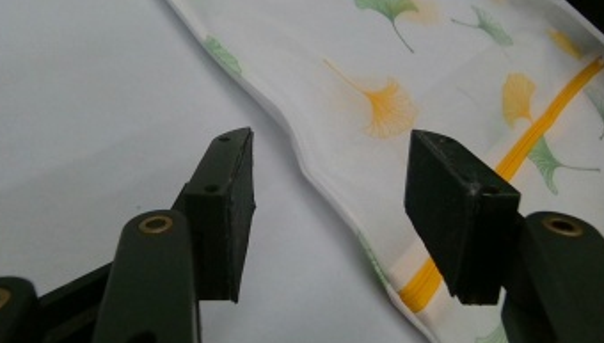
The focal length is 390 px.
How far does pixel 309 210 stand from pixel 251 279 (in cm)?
4.1

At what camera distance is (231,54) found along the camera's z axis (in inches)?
7.65

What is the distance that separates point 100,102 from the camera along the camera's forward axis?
0.507 ft

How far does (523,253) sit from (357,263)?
0.104 metres

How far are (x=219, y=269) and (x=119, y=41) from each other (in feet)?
0.452

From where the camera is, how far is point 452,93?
257mm

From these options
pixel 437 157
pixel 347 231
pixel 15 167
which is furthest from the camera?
pixel 347 231

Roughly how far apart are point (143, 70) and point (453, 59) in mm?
214

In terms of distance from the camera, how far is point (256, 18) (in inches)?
8.44

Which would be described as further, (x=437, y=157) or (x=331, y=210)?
(x=331, y=210)

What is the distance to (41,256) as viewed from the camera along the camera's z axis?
0.123m

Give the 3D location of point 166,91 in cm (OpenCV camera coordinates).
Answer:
(-6.1, -3.6, 16.9)

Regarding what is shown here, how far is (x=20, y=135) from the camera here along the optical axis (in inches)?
5.36

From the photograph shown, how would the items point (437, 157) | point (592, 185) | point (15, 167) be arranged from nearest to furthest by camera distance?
point (437, 157), point (15, 167), point (592, 185)

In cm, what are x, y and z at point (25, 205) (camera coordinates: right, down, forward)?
(-9.3, 1.1, 12.8)

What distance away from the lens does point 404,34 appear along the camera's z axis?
268 mm

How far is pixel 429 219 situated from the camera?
0.094 metres

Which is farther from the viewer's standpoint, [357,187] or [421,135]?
[357,187]

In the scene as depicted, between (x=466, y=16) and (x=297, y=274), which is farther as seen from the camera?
(x=466, y=16)

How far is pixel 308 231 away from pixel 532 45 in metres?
0.298

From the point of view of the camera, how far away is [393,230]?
184 millimetres

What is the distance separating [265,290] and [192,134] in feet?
0.236

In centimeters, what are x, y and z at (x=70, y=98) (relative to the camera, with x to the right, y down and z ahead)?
(-9.2, -2.9, 15.0)
